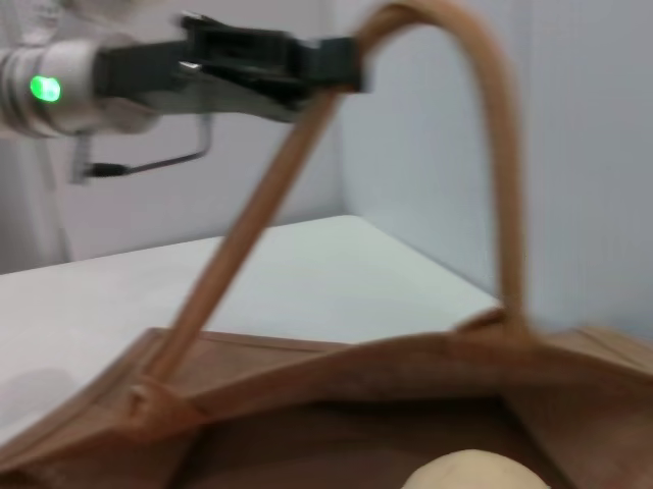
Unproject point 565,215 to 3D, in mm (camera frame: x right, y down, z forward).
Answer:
(191, -25, 510)

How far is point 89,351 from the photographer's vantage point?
0.560m

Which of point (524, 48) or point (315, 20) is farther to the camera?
point (315, 20)

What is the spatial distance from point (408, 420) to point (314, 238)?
0.428 metres

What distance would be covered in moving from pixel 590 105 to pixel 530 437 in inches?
9.83

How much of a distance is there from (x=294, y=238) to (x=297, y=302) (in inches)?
8.12

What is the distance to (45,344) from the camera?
1.901 ft

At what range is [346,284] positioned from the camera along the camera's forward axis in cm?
67.4

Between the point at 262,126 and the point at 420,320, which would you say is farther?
the point at 262,126

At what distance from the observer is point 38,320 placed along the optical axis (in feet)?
2.068

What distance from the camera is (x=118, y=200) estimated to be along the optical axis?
0.812 metres

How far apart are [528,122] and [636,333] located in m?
0.195

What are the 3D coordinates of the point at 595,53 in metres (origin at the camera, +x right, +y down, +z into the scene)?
(0.194, -0.143, 0.463)

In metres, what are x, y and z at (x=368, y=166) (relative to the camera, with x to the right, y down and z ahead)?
(0.049, -0.109, 0.855)

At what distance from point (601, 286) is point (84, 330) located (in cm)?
46.9

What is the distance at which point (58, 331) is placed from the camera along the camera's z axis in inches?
23.81

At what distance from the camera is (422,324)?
22.67 inches

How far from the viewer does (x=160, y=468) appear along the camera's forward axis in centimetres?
38.9

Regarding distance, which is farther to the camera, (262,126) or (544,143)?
(262,126)

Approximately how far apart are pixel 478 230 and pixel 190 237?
16.30 inches

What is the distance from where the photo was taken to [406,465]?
0.383 metres
